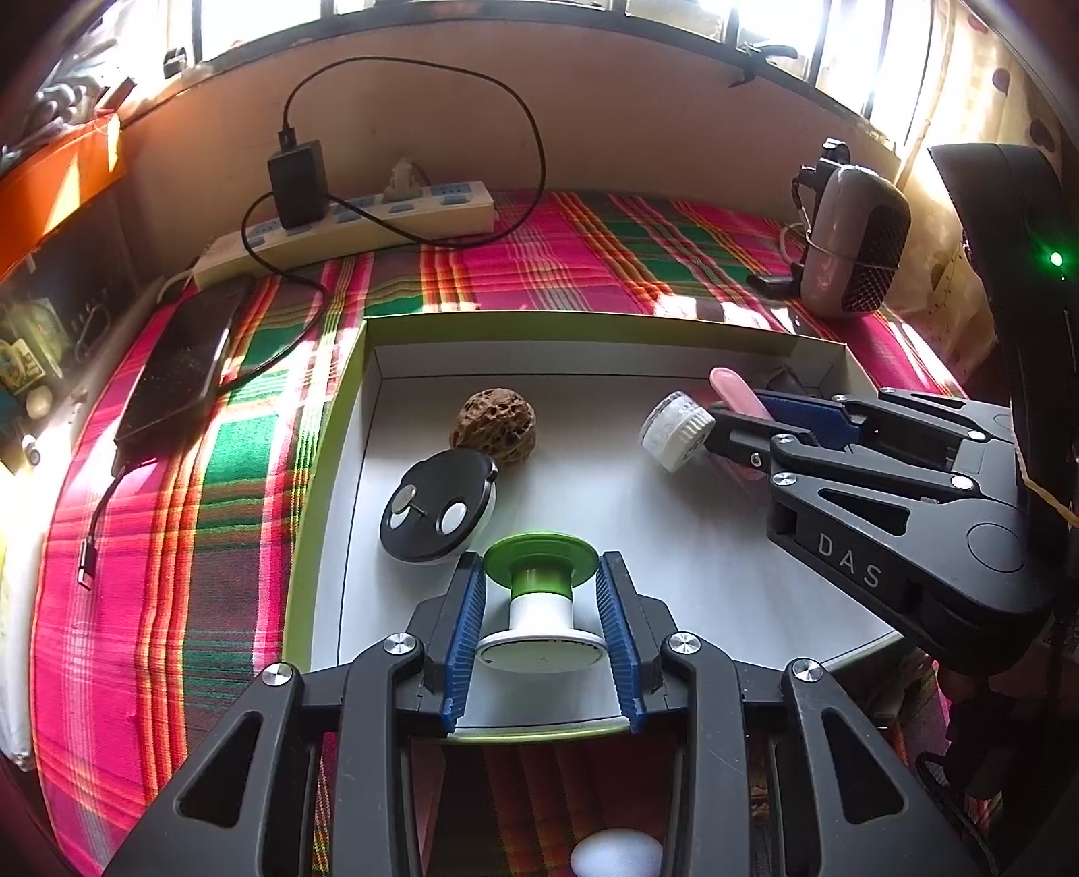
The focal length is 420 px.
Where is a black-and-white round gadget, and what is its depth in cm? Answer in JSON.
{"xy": [439, 513], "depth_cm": 11.7}
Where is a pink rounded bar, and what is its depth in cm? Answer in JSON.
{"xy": [739, 394], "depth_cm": 15.5}
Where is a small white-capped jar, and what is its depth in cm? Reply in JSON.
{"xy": [674, 428], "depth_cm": 14.3}
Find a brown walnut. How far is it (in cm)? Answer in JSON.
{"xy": [496, 425], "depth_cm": 13.4}
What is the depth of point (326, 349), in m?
0.20
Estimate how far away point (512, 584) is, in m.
0.11
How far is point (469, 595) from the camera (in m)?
0.10
